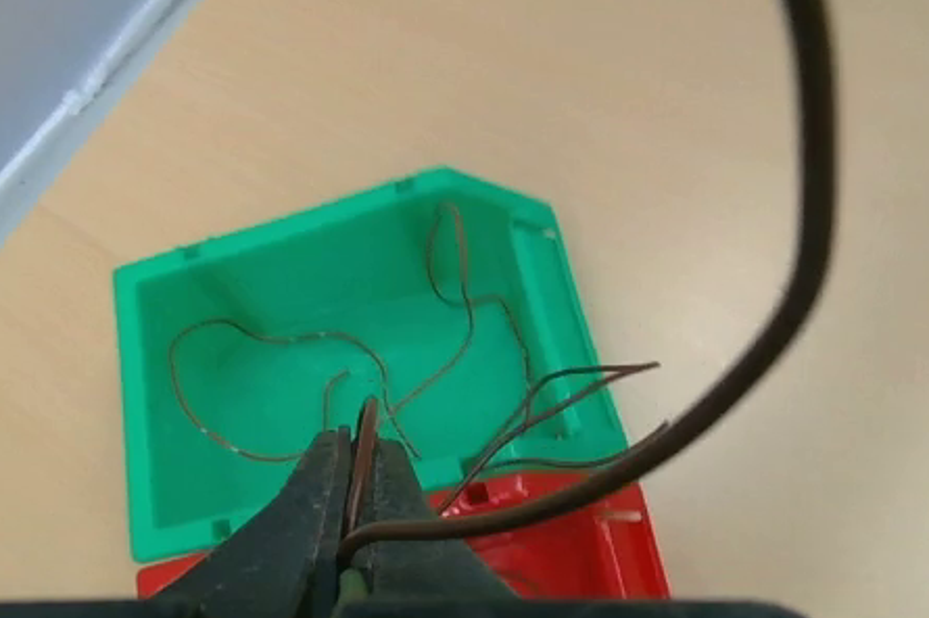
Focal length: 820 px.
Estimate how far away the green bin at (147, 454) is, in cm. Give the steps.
Physical size ≈ 18.3 cm
Edge pixels: (124, 424), (575, 286)
Size in the image = √((575 - 124)² + (424 - 286)²) = 472 px
Distance = focal length × physical size / size in the image = 820 × 18.3 / 472 = 31.8 cm
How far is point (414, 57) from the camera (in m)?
0.427
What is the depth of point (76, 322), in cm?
41.9
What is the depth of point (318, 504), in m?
0.106
